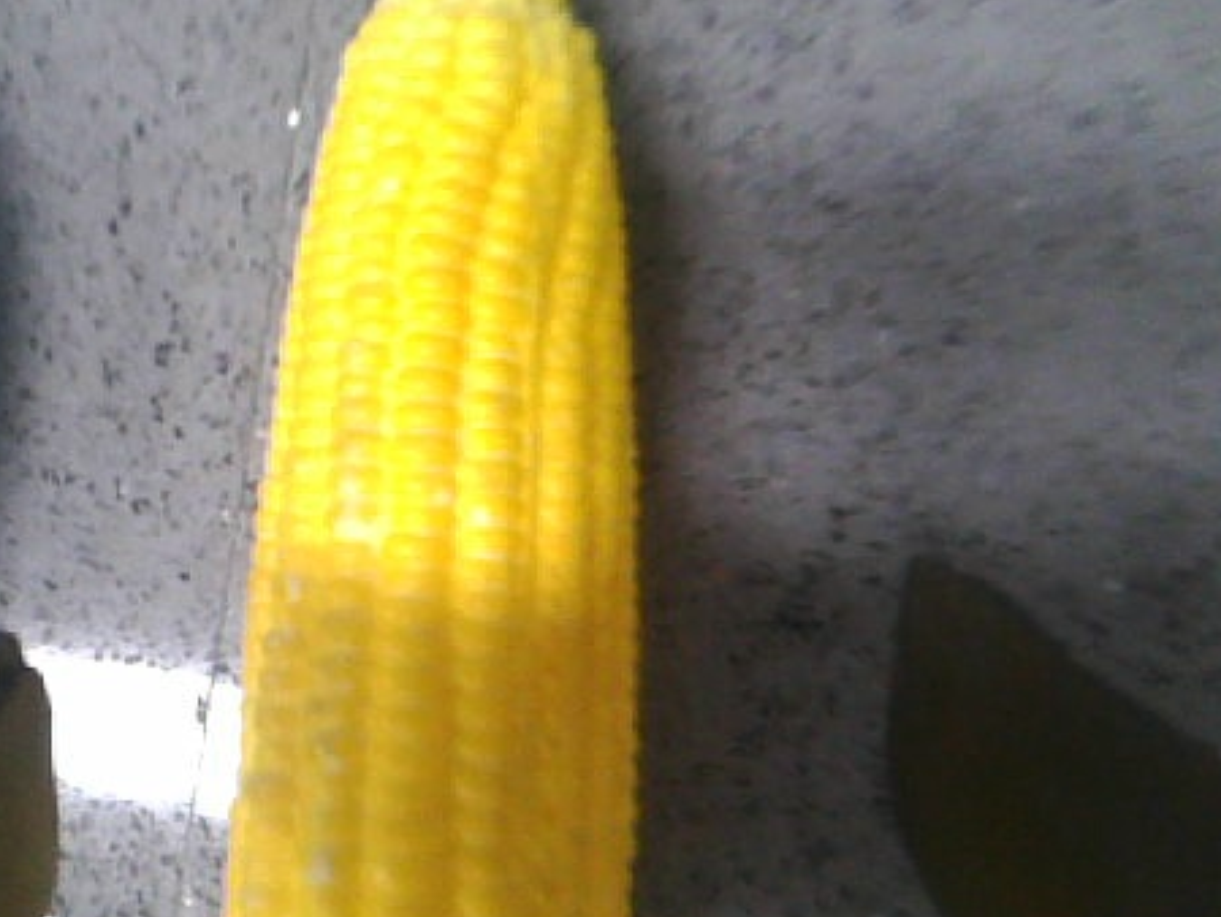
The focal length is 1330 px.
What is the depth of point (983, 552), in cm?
18.3
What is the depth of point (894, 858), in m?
0.180
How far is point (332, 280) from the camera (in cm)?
16.1
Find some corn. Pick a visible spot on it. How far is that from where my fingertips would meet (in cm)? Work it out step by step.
Where the fingertips would meet: at (489, 720), depth ≈ 11.7 cm
Corn: at (430, 845), depth ≈ 14.1 cm
Ahead = object depth - fingertip depth = 14.1 - 11.7 = 2.4 cm
Right of the fingertips ≈ -0.6 cm
Down from the fingertips ≈ 2.0 cm
Straight-line distance = √(ahead² + right² + down²) = √(2.4² + (-0.6)² + 2.0²) = 3.2 cm
